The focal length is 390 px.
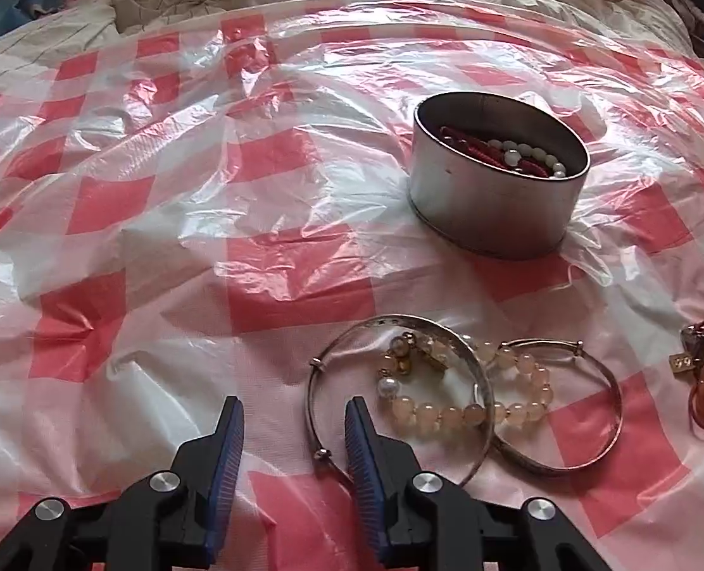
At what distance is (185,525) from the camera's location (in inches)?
2.44

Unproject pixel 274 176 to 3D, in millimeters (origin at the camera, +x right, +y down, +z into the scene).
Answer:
(-42, -62, 212)

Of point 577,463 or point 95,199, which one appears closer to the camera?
point 577,463

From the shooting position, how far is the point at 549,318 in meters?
0.156

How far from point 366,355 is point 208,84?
0.343 metres

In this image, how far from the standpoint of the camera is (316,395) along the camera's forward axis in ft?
0.421

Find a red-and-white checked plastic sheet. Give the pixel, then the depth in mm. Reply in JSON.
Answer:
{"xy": [142, 253], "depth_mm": 165}

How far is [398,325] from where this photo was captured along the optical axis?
0.146 m

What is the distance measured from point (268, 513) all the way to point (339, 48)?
1.378ft

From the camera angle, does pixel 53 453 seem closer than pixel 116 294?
Yes

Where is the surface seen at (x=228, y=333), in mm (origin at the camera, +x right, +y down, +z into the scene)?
(-45, 17, 137)

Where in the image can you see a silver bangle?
(404, 399)

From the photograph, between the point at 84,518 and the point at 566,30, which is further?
the point at 566,30

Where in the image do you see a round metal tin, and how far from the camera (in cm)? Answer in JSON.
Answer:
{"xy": [496, 196], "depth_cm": 16.3}

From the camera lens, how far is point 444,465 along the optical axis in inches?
4.52

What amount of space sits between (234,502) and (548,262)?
172mm

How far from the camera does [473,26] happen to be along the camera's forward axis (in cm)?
41.4

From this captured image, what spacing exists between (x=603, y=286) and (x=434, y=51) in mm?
324

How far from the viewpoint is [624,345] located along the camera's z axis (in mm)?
144

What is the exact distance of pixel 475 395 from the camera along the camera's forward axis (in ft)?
0.431
